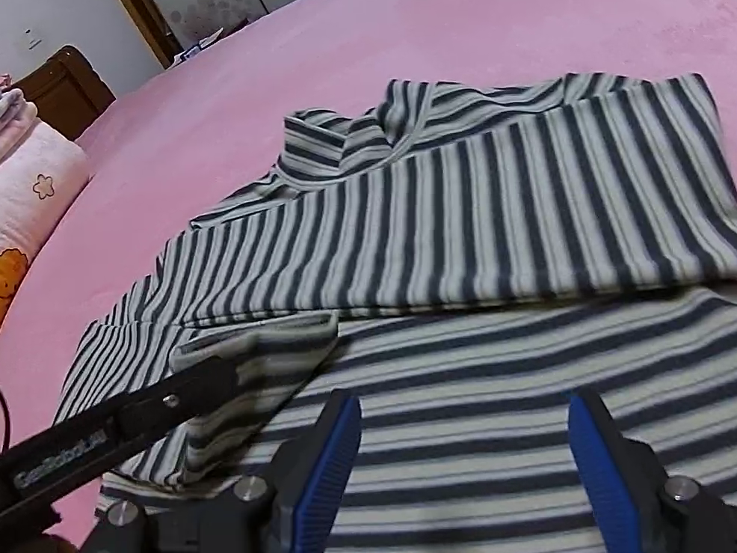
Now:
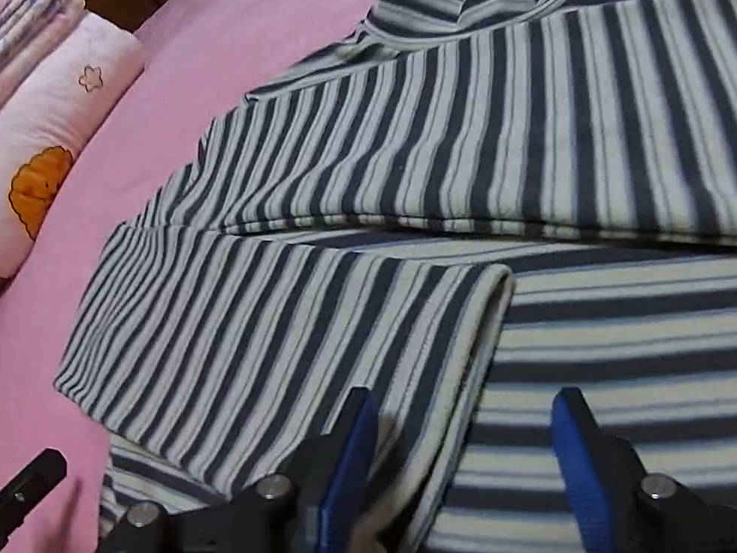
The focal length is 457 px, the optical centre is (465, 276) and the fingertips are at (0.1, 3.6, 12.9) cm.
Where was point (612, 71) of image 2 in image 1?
[432, 201]
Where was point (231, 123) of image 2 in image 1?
[181, 245]
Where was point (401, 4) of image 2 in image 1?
[300, 154]
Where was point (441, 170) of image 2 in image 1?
[322, 279]
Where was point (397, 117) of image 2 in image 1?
[297, 243]
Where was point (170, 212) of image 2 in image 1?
[139, 312]
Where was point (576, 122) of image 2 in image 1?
[406, 240]
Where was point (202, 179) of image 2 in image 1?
[162, 288]
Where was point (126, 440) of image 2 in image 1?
[117, 477]
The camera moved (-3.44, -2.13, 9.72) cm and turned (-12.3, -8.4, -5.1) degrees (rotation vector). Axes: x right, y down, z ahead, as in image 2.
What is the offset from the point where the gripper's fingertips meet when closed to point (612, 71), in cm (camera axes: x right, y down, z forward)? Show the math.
Same point in image 1: (432, 201)
Lens distortion: too large to triangulate
Estimated depth ≈ 16.5 cm
Right of the camera ≈ 5.9 cm
Down from the camera ≈ -8.3 cm
Offset = (right, down, depth) − fingertips = (5.9, -8.3, 16.5) − (0.1, 3.6, 12.9) = (5.8, -11.9, 3.6) cm
Is that point where the fingertips would close? no
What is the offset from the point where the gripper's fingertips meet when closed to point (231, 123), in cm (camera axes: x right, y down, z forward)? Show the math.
Same point in image 1: (181, 245)
Lens distortion: too large to triangulate
Estimated depth ≈ 26.7 cm
Right of the camera ≈ -15.9 cm
Down from the camera ≈ -10.3 cm
Offset = (right, down, depth) − fingertips = (-15.9, -10.3, 26.7) − (0.1, 3.6, 12.9) = (-16.0, -13.9, 13.8) cm
Is that point where the fingertips would close? no
